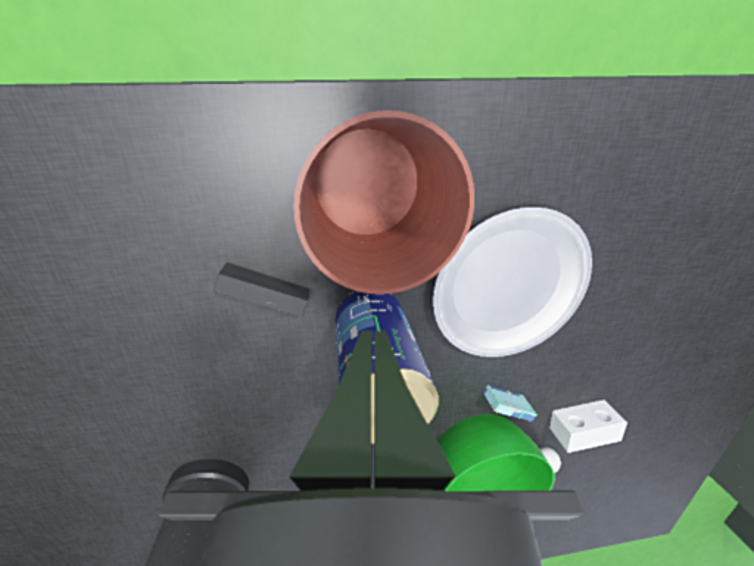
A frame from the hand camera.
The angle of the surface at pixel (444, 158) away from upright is 2 degrees.
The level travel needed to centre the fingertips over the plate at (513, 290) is 16.9 centimetres.
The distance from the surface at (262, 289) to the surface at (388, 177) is 13.6 centimetres.
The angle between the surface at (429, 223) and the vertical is 4 degrees.
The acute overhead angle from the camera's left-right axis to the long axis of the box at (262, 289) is 24 degrees.
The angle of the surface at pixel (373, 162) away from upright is 90 degrees.
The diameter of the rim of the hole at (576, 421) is 1.8 centimetres.
